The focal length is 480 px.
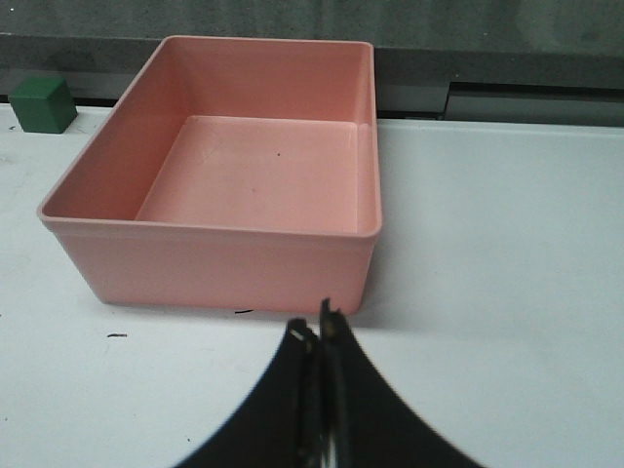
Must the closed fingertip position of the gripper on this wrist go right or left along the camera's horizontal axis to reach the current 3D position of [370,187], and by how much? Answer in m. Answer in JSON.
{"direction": "right", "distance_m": 0.047}

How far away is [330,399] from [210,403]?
10.99 inches

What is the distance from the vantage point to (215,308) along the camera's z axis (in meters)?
0.40

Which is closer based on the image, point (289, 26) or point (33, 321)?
point (33, 321)

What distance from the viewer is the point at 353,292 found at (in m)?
0.37

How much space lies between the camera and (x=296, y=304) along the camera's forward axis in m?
0.39

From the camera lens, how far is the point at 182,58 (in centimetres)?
56.9

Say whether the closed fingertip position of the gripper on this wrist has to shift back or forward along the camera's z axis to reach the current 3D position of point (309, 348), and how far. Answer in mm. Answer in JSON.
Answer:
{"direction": "back", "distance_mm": 20}

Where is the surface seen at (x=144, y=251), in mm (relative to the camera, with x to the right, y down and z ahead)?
(-118, 20, 346)

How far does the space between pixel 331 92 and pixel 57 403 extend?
0.43 meters

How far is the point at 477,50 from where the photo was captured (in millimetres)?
557

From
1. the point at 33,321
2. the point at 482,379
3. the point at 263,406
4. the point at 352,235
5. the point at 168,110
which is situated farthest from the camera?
the point at 168,110

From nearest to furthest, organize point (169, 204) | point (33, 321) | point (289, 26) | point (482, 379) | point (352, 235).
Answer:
point (352, 235)
point (482, 379)
point (33, 321)
point (169, 204)
point (289, 26)

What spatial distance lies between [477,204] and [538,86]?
0.21 m

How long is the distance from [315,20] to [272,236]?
15.69 inches

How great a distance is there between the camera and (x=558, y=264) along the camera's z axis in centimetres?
43.9

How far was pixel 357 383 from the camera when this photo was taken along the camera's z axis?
0.08m

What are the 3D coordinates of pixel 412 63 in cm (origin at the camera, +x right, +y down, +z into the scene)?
(12.4, -18.9, 57.3)

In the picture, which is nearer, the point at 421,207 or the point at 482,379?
the point at 482,379

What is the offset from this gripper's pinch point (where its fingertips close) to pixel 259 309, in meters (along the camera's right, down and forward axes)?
(-0.043, 0.039, 0.278)

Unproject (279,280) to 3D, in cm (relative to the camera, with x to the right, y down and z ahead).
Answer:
(-2.2, 4.3, 36.2)

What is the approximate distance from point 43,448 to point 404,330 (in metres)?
0.27

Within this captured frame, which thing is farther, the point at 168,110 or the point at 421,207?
the point at 168,110

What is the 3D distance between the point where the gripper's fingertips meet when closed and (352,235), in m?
0.21

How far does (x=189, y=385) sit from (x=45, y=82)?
1.424 feet

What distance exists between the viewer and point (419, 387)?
351 mm

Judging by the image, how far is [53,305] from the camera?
403 mm
